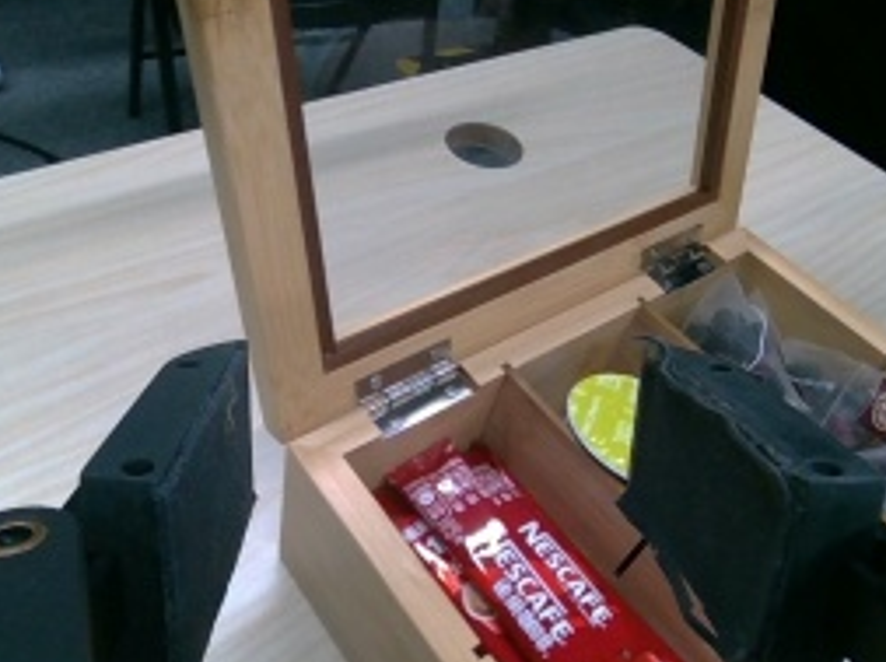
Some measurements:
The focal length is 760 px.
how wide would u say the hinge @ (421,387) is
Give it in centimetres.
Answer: 1.9 centimetres.
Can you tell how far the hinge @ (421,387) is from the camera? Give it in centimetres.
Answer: 24.8 centimetres.
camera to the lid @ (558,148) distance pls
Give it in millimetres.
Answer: 265 millimetres.
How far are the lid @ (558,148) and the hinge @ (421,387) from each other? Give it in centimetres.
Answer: 9.8 centimetres.
